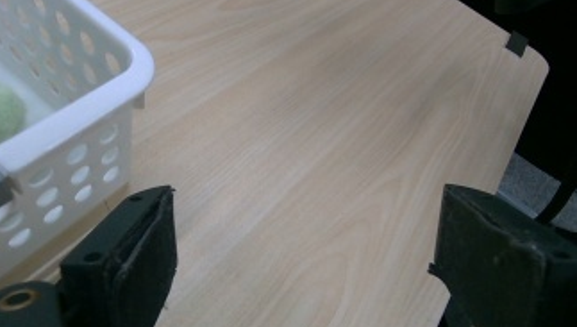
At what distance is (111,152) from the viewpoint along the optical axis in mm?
168

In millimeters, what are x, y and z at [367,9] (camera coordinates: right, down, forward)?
(77, -151, 391)

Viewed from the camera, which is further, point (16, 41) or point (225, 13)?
point (225, 13)

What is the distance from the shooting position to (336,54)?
0.330 m

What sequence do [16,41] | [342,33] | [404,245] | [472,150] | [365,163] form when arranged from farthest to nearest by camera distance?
[342,33]
[472,150]
[365,163]
[404,245]
[16,41]

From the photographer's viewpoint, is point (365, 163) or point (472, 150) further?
point (472, 150)

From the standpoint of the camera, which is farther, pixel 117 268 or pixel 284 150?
pixel 284 150

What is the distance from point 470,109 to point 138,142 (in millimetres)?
275

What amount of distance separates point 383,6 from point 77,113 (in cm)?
36.0

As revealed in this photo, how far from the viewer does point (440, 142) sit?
0.994 feet

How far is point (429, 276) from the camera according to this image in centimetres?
22.7

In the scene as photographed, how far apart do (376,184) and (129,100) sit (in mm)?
171

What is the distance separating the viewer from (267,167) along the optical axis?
0.237 metres

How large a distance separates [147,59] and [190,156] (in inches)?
3.51

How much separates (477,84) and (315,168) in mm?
215

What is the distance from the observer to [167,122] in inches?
9.20

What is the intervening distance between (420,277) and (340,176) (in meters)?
0.078

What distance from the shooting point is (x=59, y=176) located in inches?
5.64

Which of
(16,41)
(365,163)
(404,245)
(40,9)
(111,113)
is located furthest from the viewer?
(365,163)

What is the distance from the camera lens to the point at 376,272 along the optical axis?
0.711 feet

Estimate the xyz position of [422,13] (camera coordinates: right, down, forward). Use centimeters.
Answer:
(14.2, -15.9, 42.1)

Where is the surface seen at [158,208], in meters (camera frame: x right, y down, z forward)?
(-0.026, 0.009, 0.076)

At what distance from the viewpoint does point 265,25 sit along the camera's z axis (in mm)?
324
